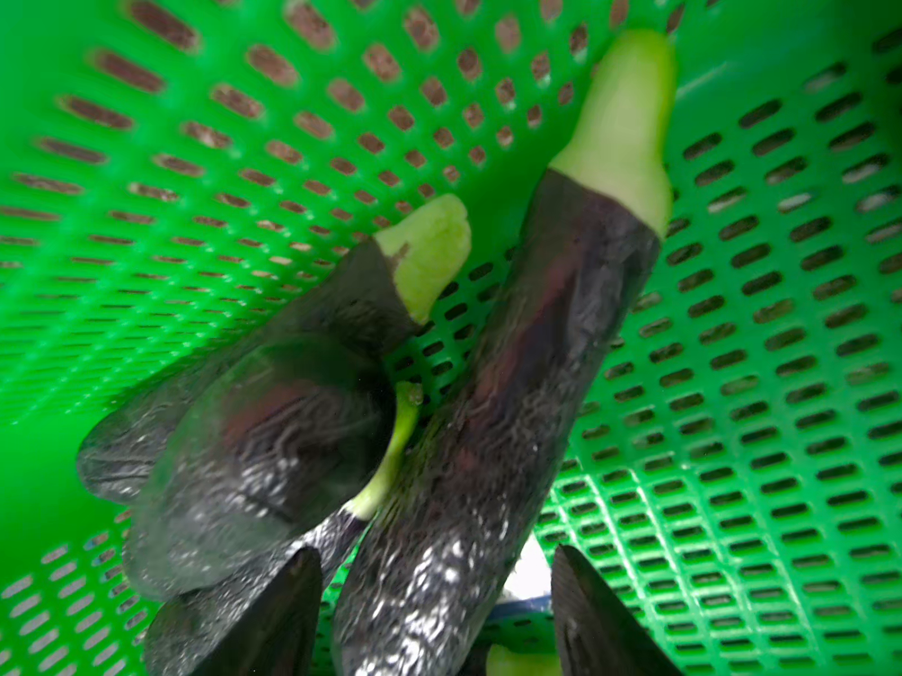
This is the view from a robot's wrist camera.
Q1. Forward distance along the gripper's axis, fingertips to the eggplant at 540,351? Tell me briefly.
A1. I'd say 1.0 centimeters.

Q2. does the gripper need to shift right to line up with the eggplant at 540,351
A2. Yes

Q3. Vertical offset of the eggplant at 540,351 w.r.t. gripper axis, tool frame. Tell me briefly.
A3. Offset is 5.1 centimeters up.

